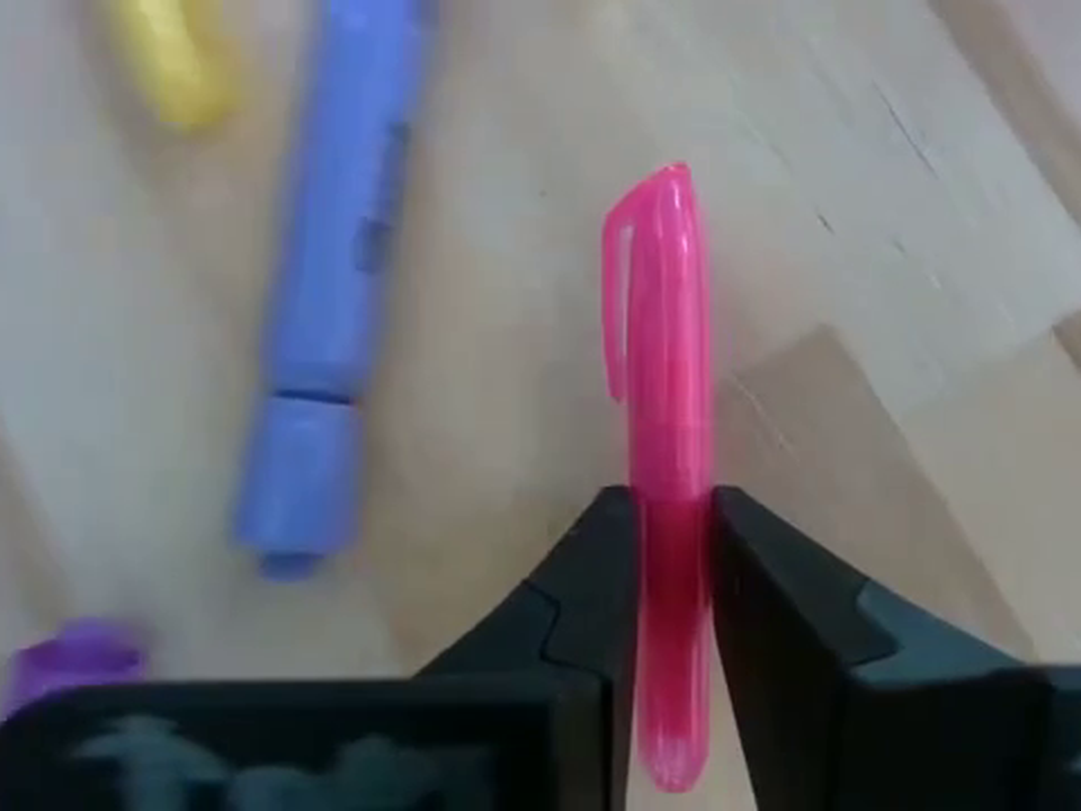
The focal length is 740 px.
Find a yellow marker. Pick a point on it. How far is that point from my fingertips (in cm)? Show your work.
Where the fingertips would meet: at (686, 524), depth ≈ 10.9 cm
Yellow marker: at (176, 48), depth ≈ 12.5 cm
Forward = object depth − fingertip depth = 12.5 − 10.9 = 1.6 cm
Right of the fingertips ≈ -8.6 cm
Down from the fingertips ≈ -7.9 cm
Distance = √(forward² + right² + down²) = √(1.6² + (-8.6)² + (-7.9)²) = 11.8 cm
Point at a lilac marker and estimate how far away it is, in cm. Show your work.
Pixel: (296, 510)
Opposite edges: (278, 279), (380, 294)
Span in the image = √((380 − 278)² + (294 − 279)²) = 103 px
True span ≈ 1.6 cm
Depth = focal length × true span ÷ span in the image = 740 × 1.6 ÷ 103 = 11.5 cm
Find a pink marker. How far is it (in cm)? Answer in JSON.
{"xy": [656, 307], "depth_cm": 11.0}
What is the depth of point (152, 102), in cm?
12.6
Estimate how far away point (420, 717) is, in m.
0.03
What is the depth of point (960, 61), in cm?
12.9
